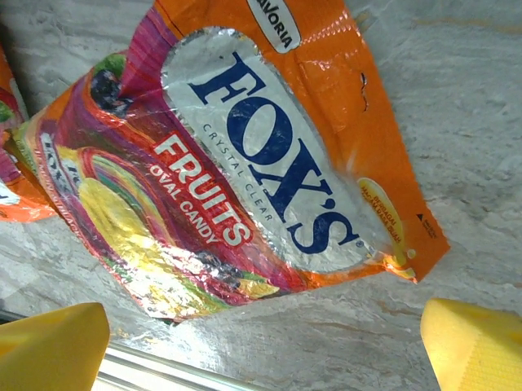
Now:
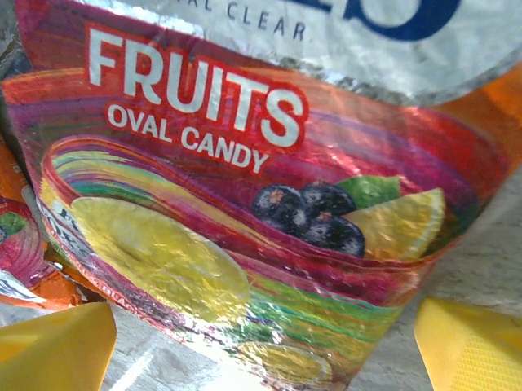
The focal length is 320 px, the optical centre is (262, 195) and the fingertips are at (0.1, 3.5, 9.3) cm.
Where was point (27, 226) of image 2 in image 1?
[12, 118]
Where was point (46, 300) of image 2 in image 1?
[21, 199]
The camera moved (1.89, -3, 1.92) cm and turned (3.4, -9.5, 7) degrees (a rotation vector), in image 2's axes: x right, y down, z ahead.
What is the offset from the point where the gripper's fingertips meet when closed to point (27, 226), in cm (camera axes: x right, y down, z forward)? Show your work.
Match in image 1: (12, 118)
Lens distortion: small
Without the rotation = (12, 118) rotated by (-3.4, 9.5, -7) degrees = (85, 169)
Parallax in x = 85 - 27 = 58 px
Pixels from centre = 85 - 262 = -177 px
Depth = (focal length * move right - pixels from centre * move ahead) / parallax = (320 * 1.89 - (-177) * 1.92) / 58 = (604.8 - (-339.84)) / 58 = 944.64 / 58 = 16.3 cm
Right of the camera = (x - centre x) * depth / focal length = (27 - 262) * 16.3 / 320 = -12.0 cm
Down from the camera = (y - centre y) * depth / focal length = (226 - 195) * 16.3 / 320 = 1.6 cm
From the fingertips = (right, down, depth) - fingertips = (-12.0, 1.6, 16.3) - (0.1, 3.5, 9.3) = (-12.1, -1.9, 7.0) cm
Between the fingers? no
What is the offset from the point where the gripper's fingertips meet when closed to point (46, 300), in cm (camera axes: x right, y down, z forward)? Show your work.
Match in image 1: (21, 199)
Lens distortion: small
Without the rotation = (21, 199) rotated by (-3.4, 9.5, -7) degrees = (98, 240)
Parallax in y = 240 - 300 = -60 px
Pixels from centre = 240 - 195 = 45 px
Depth = (focal length * move down - pixels from centre * move ahead) / parallax = (320 * (-3) - 45 * 1.92) / (-60) = (-960 - 86.4) / (-60) = -1046.4 / (-60) = 17.4 cm
Right of the camera: about -11.9 cm
Down from the camera: about 5.8 cm
From the fingertips = (right, down, depth) - fingertips = (-11.9, 5.8, 17.4) - (0.1, 3.5, 9.3) = (-12.0, 2.3, 8.1) cm
Between the fingers? no
